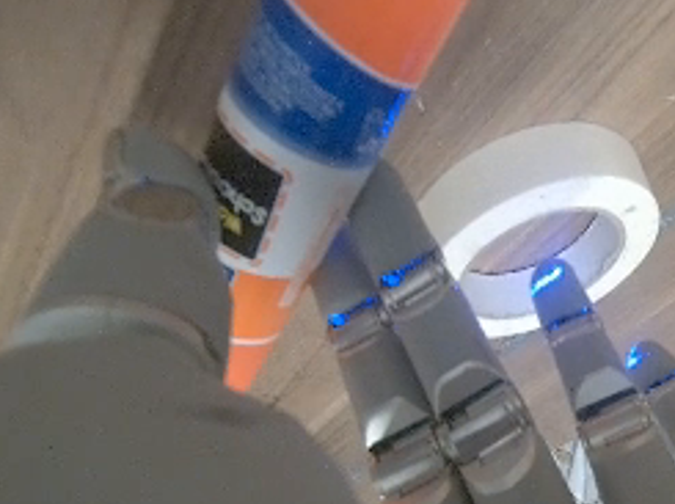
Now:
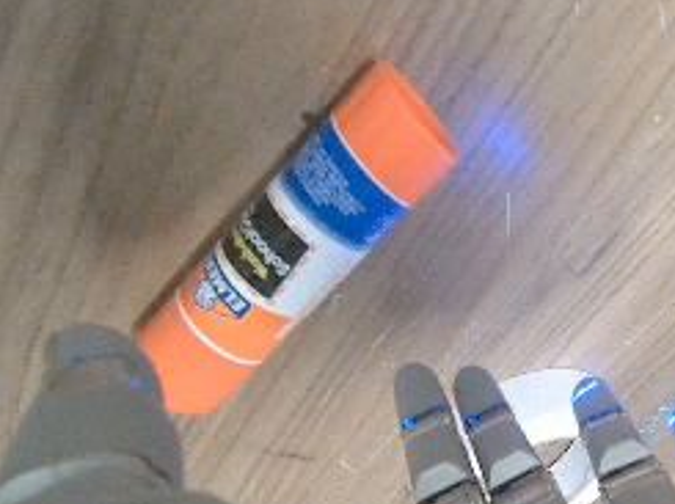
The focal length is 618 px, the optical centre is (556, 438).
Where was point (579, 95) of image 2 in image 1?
out of view
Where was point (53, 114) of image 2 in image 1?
out of view
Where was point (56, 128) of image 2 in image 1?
out of view
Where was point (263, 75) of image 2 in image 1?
out of view
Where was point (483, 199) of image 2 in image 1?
out of view
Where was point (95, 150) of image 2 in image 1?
out of view
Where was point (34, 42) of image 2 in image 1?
out of view
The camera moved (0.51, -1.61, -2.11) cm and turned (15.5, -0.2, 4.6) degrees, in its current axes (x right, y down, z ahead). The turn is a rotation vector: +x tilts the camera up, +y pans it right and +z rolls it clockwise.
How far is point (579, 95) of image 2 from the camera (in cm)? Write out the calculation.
Match in image 1: out of view, so can't triangulate
Estimated depth ≈ 18.3 cm
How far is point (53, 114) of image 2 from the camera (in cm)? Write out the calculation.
Match in image 1: out of view, so can't triangulate
Estimated depth ≈ 13.4 cm
